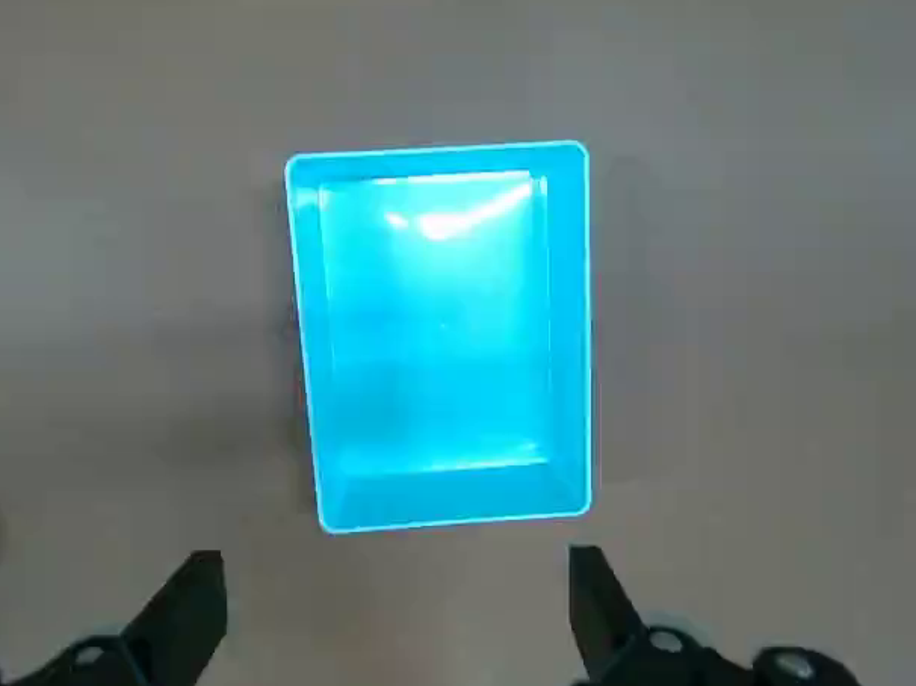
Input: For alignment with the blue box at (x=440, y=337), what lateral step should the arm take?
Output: 13 millimetres right
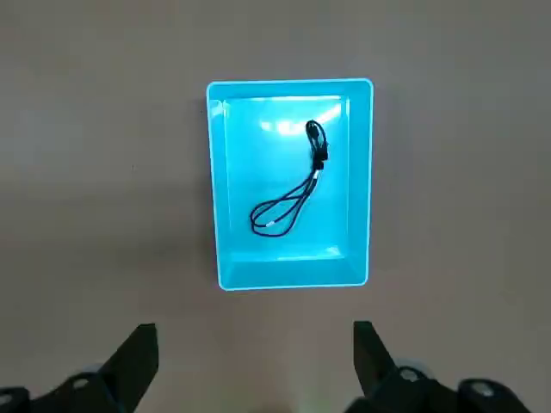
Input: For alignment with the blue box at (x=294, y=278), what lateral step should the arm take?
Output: 37 millimetres right
